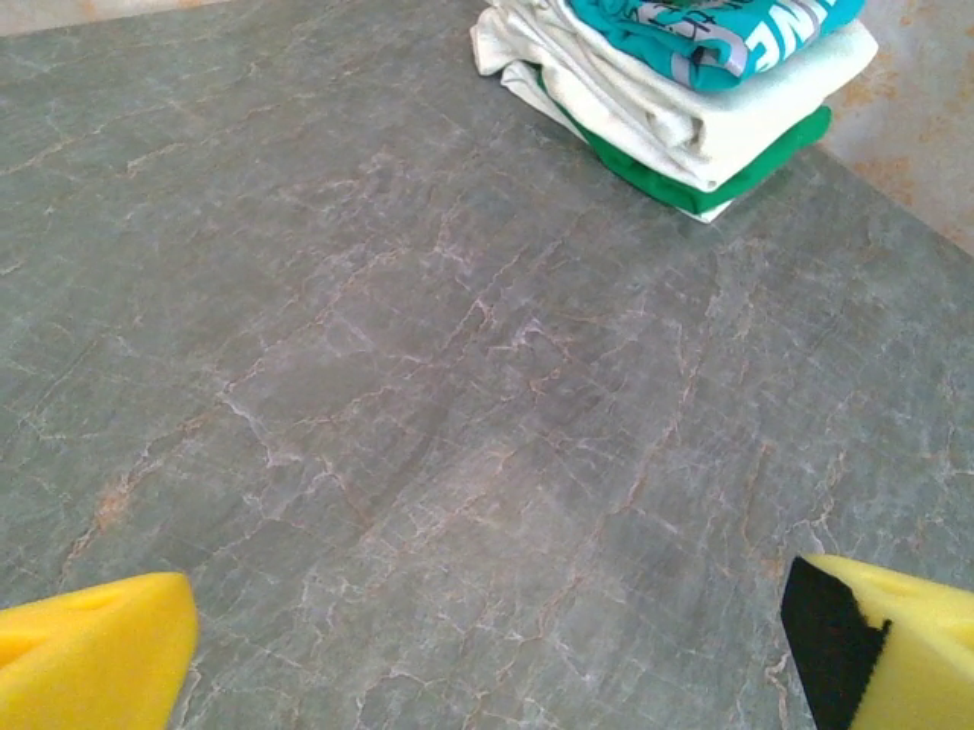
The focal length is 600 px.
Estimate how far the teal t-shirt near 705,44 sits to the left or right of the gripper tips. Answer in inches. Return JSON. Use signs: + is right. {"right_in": 4.7}
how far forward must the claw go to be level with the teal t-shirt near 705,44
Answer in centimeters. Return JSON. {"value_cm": 30.6}
